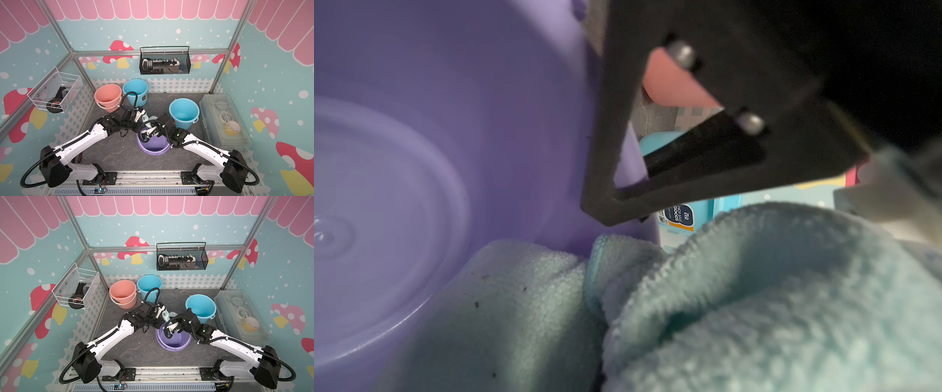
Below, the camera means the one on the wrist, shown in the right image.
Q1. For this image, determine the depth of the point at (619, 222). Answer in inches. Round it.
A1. ~4 inches

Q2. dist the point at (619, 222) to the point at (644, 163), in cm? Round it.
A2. ~3 centimetres

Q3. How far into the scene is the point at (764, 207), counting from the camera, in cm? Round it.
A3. ~7 centimetres

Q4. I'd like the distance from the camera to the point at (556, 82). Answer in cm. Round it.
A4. ~7 centimetres

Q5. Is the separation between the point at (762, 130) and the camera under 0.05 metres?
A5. no

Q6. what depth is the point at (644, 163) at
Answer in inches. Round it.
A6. ~4 inches

